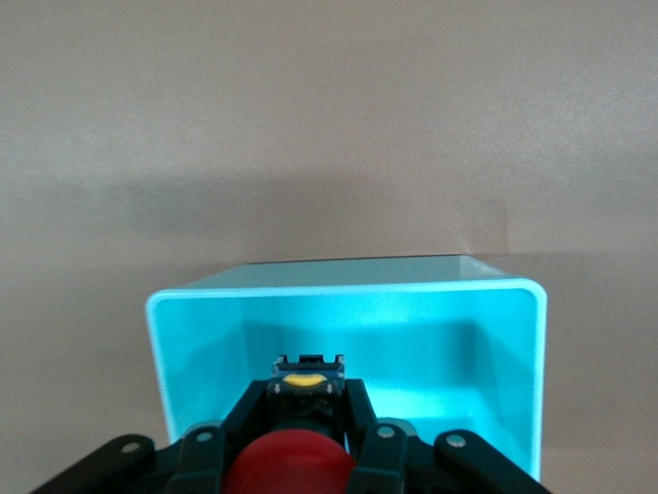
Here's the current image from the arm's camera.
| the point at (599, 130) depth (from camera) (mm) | 186 |
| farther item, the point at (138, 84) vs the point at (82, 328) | point at (82, 328) |
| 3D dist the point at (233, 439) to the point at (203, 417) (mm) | 68 |
